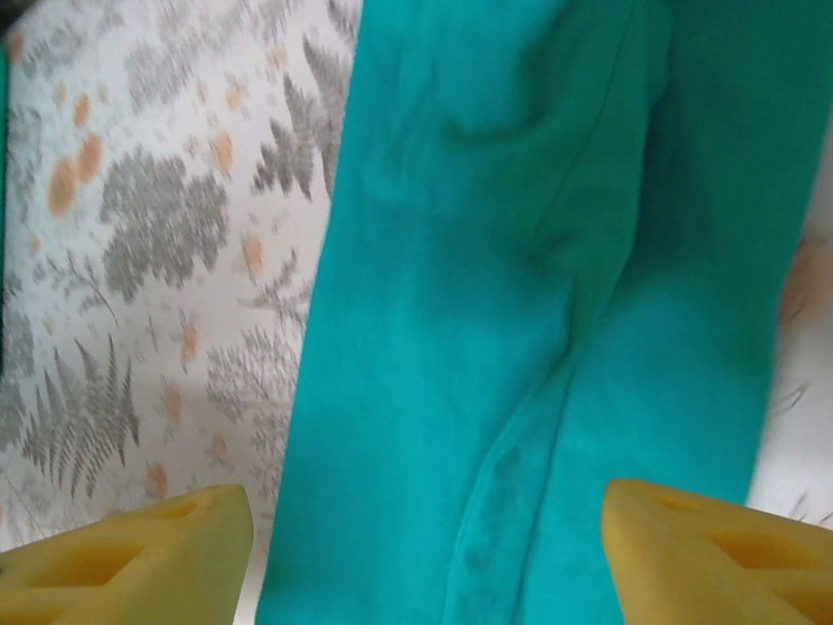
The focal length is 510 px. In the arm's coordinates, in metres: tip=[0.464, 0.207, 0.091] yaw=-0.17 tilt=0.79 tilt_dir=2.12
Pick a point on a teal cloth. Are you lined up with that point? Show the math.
Teal cloth: at (574, 188)
Going straight down, the gripper lands at: (551, 455)
Gap right in the image ~ 0.015 m
Gap up in the image ~ 0.075 m
Image right, in the arm's axes = (cos(yaw), sin(yaw)) = (cos(-0.17), sin(-0.17)) = (0.986, -0.169)
Image up, in the arm's axes = (-sin(yaw), cos(yaw)) = (0.169, 0.986)
Move = gap right * image right + gap up * image up = 0.015 * (0.986, -0.169) + 0.075 * (0.169, 0.986) = (0.027, 0.071) m
Target = tip + move = (0.464, 0.207) + (0.027, 0.071) = (0.491, 0.278) m
Length of the move = sqrt(0.027**2 + 0.071**2) = 0.076 m
Lined up (within 0.02 m)? 0.076 >= 0.02, so no
